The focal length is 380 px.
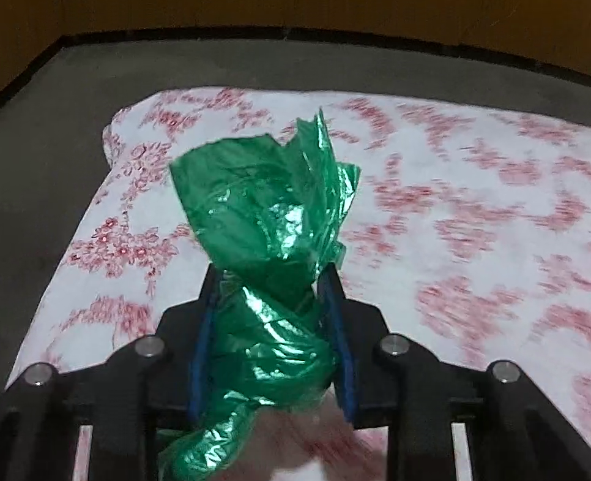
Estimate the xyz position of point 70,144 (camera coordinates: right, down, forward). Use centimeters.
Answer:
(-72.0, -28.7, 102.0)

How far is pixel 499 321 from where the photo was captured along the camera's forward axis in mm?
189

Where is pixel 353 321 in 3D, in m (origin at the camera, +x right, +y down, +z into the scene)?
(0.014, 0.020, 0.089)

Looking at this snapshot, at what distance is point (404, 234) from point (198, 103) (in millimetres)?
206

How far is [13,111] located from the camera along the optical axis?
1.138 meters

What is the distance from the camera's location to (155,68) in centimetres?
128.8

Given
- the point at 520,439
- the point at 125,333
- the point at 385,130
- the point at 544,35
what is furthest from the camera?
the point at 544,35

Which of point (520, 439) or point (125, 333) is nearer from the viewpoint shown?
point (520, 439)

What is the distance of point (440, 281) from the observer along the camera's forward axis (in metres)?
0.206

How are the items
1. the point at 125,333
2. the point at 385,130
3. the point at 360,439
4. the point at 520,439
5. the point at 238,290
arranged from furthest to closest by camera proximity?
the point at 385,130
the point at 125,333
the point at 360,439
the point at 238,290
the point at 520,439

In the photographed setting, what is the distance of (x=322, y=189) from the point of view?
11.0cm

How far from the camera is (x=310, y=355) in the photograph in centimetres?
8.9

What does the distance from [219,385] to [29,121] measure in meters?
1.474

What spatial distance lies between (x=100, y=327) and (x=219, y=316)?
0.127 meters

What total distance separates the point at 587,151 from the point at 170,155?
0.381m

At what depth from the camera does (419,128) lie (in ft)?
0.930

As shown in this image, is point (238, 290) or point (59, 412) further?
point (238, 290)

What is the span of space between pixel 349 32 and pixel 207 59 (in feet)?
2.000

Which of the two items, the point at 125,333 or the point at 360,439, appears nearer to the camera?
the point at 360,439

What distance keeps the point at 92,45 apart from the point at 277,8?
93.6cm

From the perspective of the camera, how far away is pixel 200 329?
8.5 cm

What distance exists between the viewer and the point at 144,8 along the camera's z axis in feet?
4.214

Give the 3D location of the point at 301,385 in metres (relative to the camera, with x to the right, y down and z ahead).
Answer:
(0.002, 0.036, 0.088)
